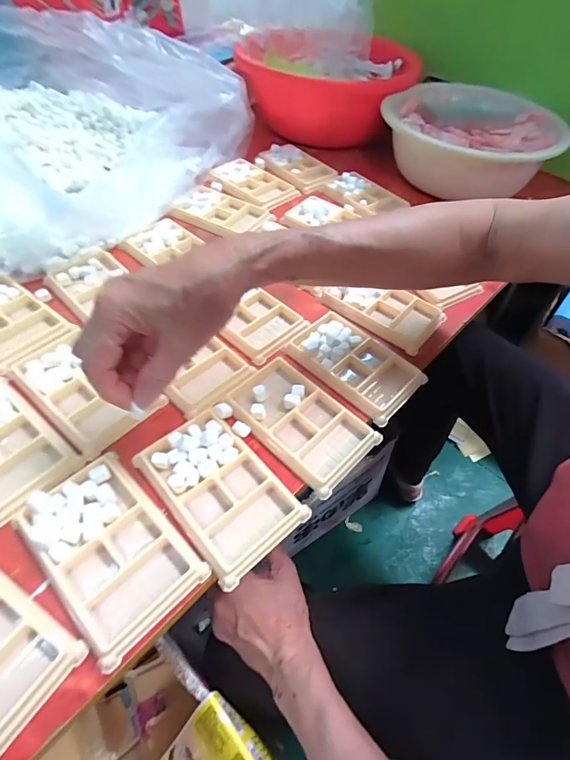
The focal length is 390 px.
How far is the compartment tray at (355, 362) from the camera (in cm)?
40.6
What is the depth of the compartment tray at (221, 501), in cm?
31.8
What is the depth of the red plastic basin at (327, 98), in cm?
71.0
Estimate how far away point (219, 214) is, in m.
0.544
